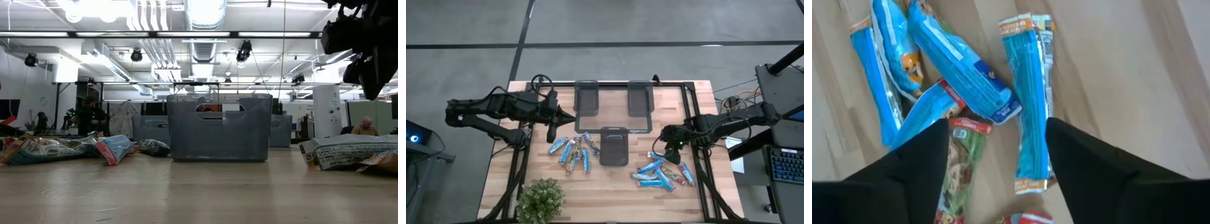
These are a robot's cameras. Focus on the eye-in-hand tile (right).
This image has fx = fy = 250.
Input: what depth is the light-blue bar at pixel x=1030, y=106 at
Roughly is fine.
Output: 18 centimeters
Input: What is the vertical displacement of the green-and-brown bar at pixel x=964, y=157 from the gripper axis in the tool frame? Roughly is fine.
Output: 7 centimeters down
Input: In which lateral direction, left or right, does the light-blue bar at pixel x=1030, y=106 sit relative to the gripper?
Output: right
